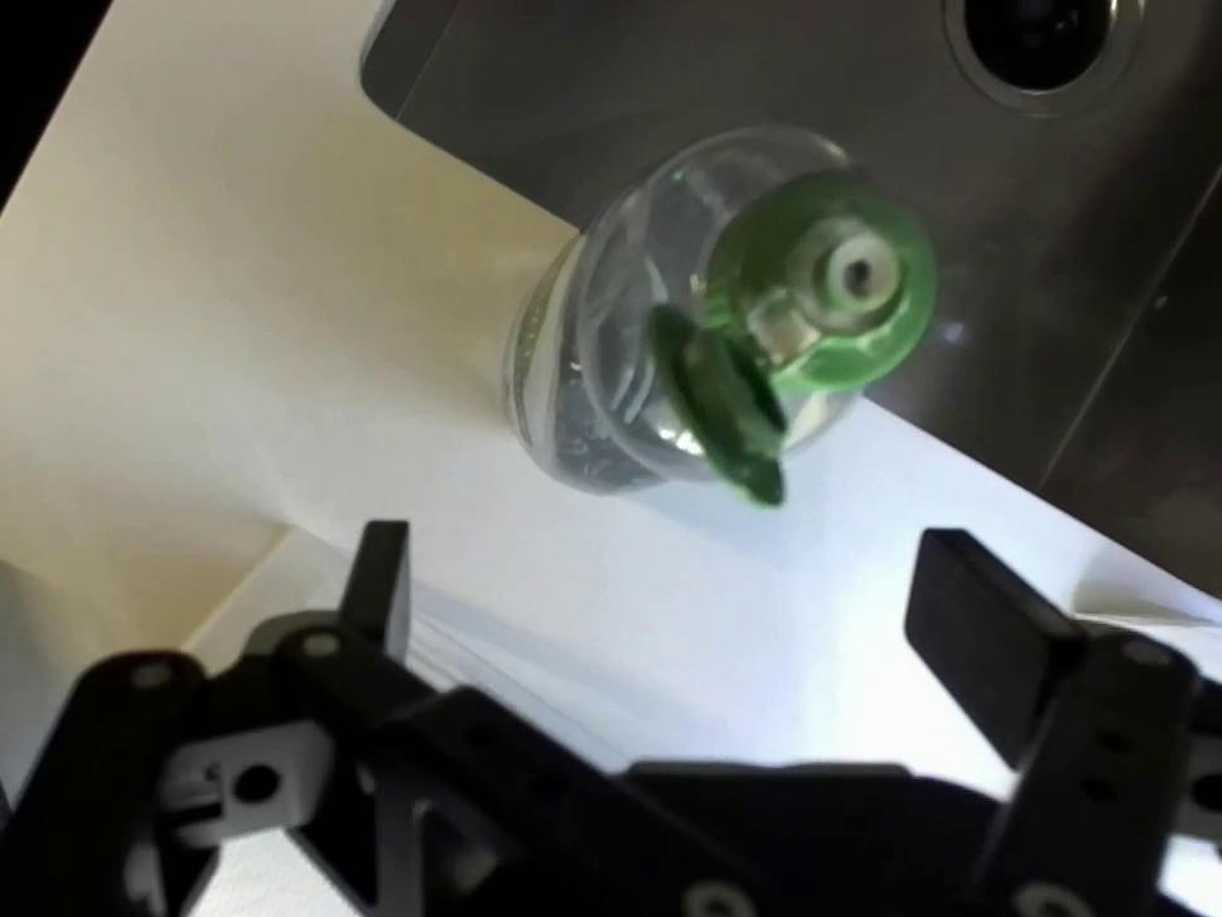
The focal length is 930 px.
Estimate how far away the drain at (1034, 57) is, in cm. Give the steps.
Actual size ~ 10.4 cm
Edges: (956, 57), (1130, 57)
Apparent size = 1130 - 956 = 174 px
Distance = focal length * actual size / apparent size = 930 * 10.4 / 174 = 55.6 cm
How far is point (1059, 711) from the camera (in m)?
0.096
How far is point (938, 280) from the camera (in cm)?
53.7
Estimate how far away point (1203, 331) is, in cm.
50.5
